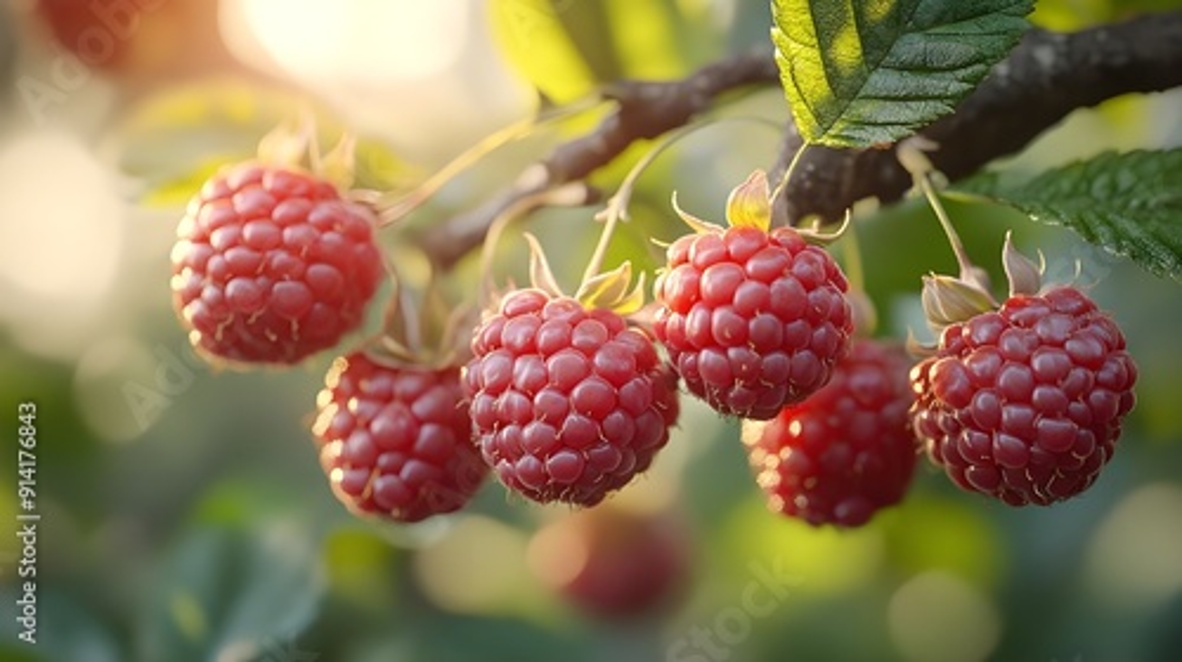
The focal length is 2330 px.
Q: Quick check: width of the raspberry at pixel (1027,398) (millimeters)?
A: I'd put it at 20 millimeters.
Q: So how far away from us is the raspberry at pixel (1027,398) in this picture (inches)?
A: Approximately 7.9 inches.
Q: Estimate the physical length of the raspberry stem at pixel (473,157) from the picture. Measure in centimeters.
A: Roughly 2.5 centimeters.
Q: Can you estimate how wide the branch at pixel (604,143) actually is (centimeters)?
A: Around 0.7 centimeters across.
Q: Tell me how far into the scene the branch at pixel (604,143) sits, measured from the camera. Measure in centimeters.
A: Roughly 23.2 centimeters from the viewpoint.
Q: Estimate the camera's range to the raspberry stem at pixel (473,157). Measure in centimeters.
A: Around 23.3 centimeters.
